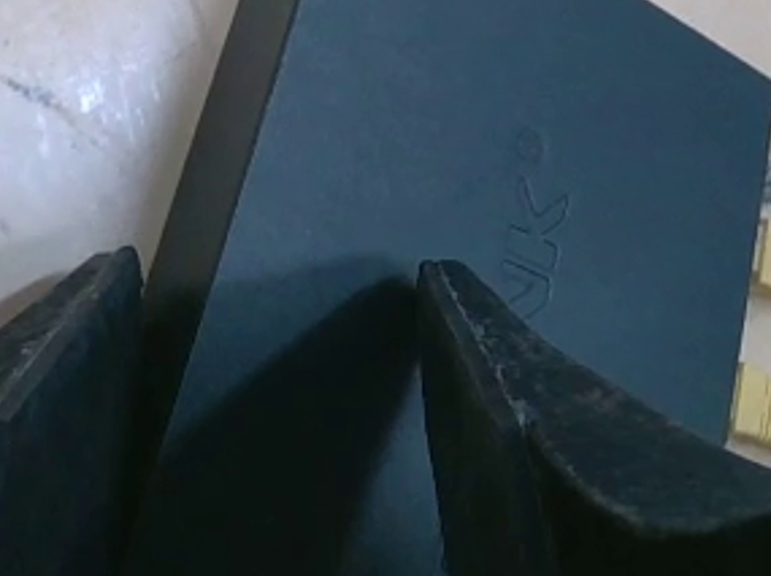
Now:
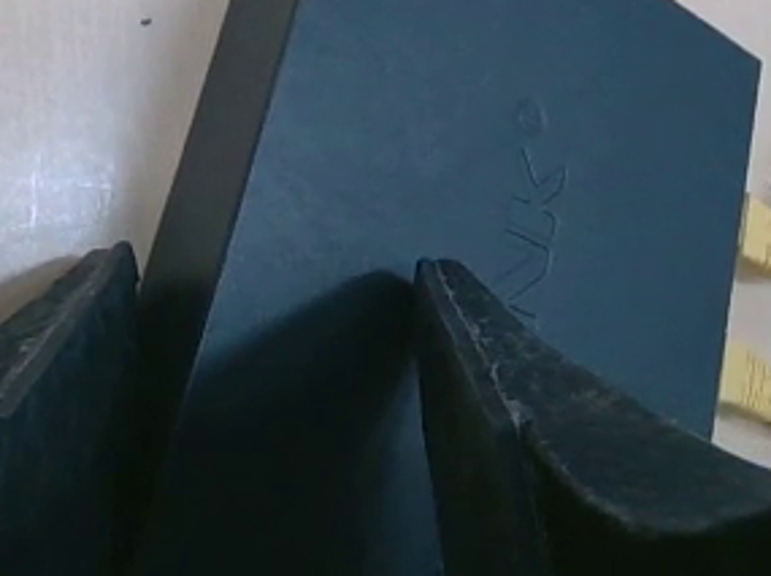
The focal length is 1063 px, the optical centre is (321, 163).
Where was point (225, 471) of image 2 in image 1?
moved
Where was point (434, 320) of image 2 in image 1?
on the gripper
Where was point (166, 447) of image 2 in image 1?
moved
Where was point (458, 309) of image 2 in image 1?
on the gripper
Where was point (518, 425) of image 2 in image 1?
on the gripper
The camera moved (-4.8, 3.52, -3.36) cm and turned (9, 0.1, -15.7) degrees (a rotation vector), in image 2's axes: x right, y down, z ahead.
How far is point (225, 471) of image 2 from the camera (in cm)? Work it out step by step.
Match in image 1: it moved, so can't triangulate
Estimated depth ≈ 12.9 cm
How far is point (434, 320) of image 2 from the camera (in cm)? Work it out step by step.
Match in image 1: it moves with the camera, so can't triangulate
Estimated depth ≈ 12.8 cm
